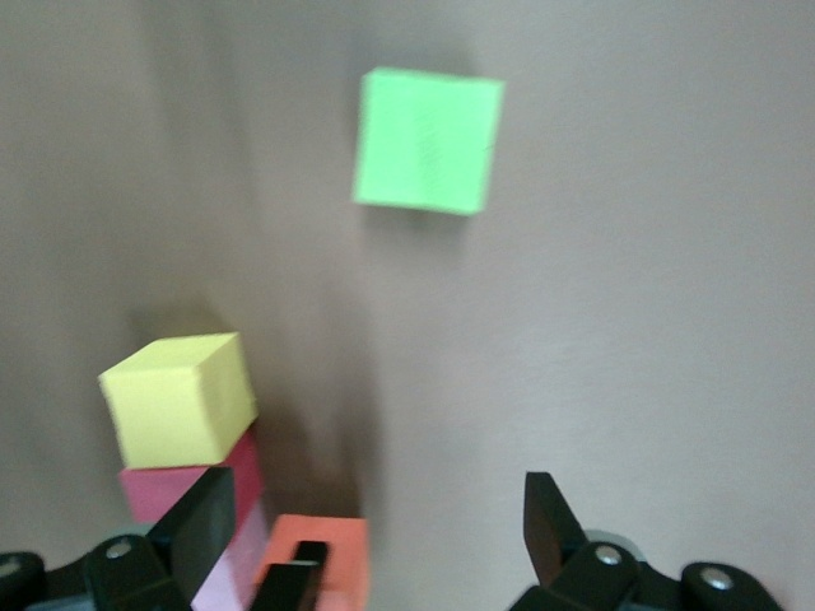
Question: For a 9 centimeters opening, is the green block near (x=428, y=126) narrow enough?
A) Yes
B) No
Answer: A

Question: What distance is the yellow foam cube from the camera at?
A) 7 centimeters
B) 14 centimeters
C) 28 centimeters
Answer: C

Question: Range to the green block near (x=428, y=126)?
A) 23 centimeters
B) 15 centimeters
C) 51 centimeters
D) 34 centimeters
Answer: A

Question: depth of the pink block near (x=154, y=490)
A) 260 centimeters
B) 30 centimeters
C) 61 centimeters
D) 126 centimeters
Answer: B

